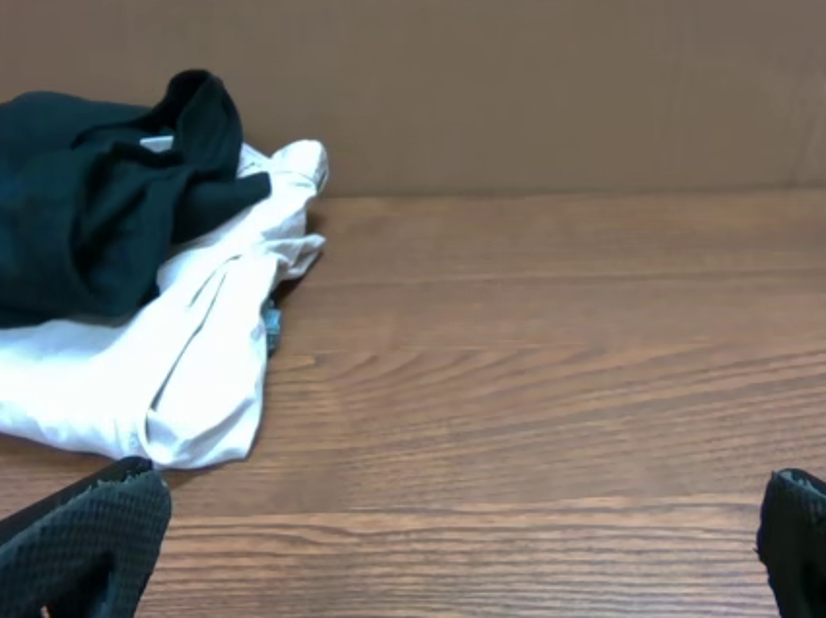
(1) Report the distance the black garment at (16, 238) lies ahead of the fingertips along the gripper's heading. No need to be exact.
Solution: 0.21 metres
(2) right shift needed to reach the black garment at (16, 238)? Write 1 for yes and 0 for no.
Solution: 0
